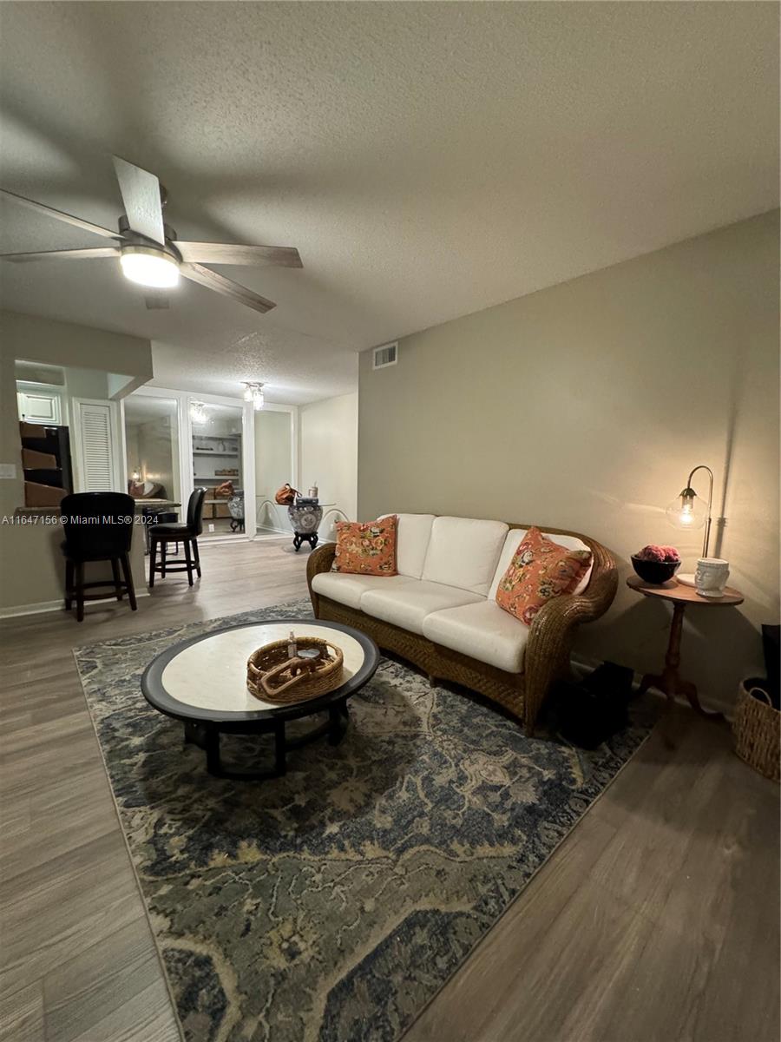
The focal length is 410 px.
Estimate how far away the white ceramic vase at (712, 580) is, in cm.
187.8
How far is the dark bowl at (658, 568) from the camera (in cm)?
199.7
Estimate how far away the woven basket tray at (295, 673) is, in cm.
157.0
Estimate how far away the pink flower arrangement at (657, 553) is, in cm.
199.6
